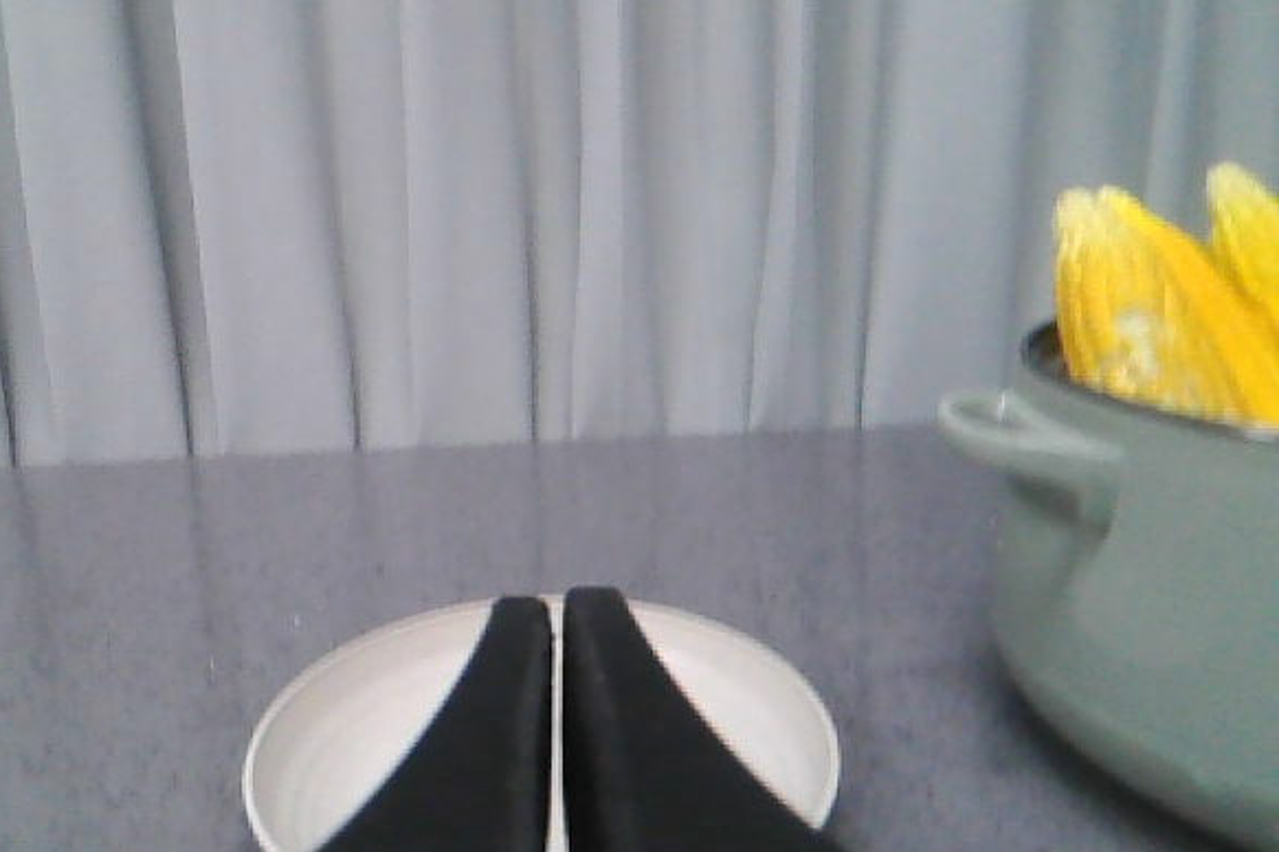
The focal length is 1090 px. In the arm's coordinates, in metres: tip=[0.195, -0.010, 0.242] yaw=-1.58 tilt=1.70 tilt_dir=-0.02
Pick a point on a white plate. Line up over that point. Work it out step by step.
White plate: pixel (339, 730)
Going straight down, the gripper lands: below the picture
Offset right in the picture ≈ -0.079 m
Offset up in the picture ≈ 0.248 m
Picture right, in the arm's axes = (cos(yaw), sin(yaw)) = (cos(-1.58), sin(-1.58)) = (-0.009, -1.000)
Picture up, in the arm's axes = (-sin(yaw), cos(yaw)) = (1.000, -0.009)
Move = offset right · picture right + offset up · picture up = -0.079 · (-0.009, -1.000) + 0.248 · (1.000, -0.009) = (0.249, 0.077) m
Goal = tip + move = (0.195, -0.010) + (0.249, 0.077) = (0.444, 0.067) m
Length of the move = √(0.249² + 0.077²) = 0.261 m
Already lined up (within 0.02 m)? 0.261 ≥ 0.02, so no
